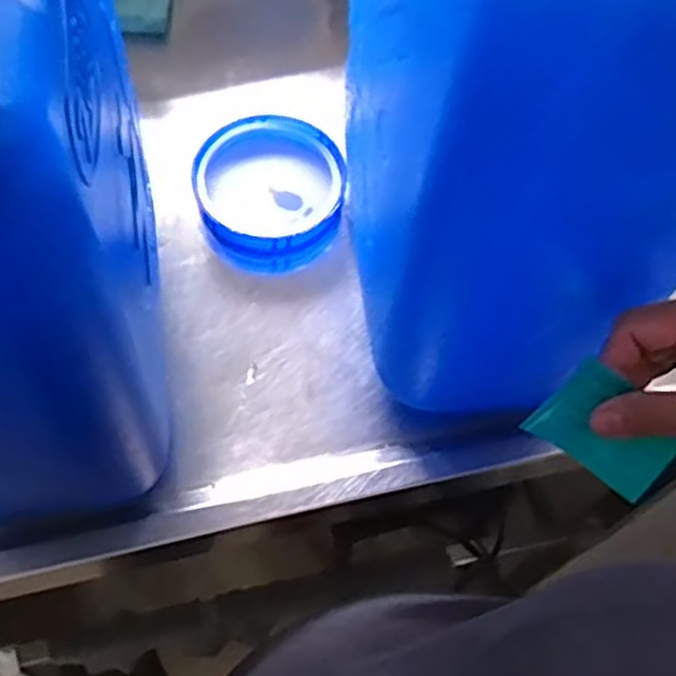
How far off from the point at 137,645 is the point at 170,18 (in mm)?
696

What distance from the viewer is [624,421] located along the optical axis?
1.337 feet

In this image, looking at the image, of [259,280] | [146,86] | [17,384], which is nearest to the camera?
[17,384]

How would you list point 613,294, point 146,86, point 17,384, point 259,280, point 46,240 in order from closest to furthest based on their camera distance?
1. point 46,240
2. point 17,384
3. point 613,294
4. point 259,280
5. point 146,86

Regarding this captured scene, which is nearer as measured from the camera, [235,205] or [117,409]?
[117,409]

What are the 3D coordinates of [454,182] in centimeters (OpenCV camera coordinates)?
(5.5, -7.3, 39.7)

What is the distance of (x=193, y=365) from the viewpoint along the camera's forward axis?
611mm

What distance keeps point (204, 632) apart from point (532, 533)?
0.469m

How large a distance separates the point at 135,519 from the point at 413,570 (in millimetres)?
520

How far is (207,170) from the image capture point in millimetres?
677

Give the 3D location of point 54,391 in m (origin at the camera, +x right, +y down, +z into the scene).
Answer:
(-0.148, 0.028, 0.417)

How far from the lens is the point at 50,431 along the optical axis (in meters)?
0.451

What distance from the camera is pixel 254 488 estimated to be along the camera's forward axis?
0.565m

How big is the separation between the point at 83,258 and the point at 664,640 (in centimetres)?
26.5

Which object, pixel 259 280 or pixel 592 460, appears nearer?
pixel 592 460

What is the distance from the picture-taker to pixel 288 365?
2.030 feet

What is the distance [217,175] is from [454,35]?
36.8cm

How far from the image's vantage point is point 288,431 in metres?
0.591

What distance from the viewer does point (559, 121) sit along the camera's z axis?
0.344 metres

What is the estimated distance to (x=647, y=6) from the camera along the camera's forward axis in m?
0.293

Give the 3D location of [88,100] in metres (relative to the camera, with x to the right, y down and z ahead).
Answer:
(-0.102, -0.096, 0.333)

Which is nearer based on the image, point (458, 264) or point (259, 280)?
point (458, 264)

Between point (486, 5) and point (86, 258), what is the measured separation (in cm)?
18.8
